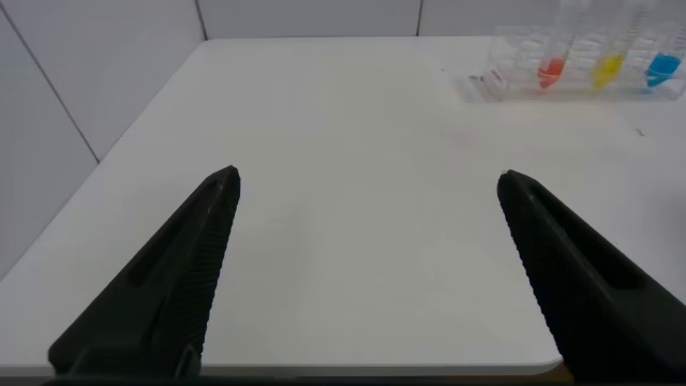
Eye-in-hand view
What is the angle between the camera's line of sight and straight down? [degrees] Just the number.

46

